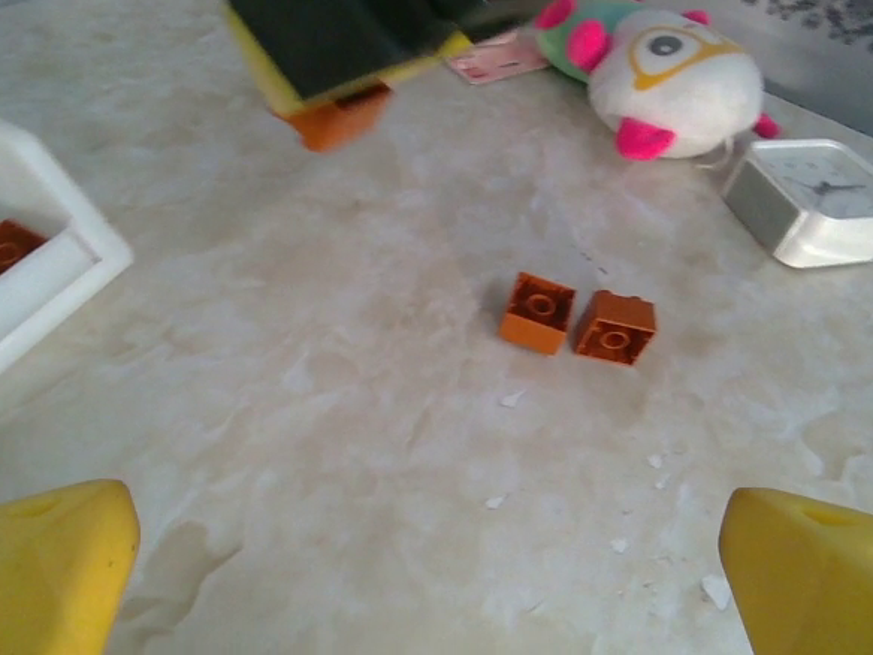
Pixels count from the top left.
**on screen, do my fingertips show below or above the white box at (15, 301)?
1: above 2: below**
2

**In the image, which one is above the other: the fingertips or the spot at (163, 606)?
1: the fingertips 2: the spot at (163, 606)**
1

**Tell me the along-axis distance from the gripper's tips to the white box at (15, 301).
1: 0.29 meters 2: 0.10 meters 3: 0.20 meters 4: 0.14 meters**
4

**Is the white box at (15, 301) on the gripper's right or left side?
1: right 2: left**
2

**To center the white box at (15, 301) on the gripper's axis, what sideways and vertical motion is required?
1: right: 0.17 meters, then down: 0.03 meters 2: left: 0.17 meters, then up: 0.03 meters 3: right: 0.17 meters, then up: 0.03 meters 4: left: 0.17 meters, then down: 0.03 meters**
4

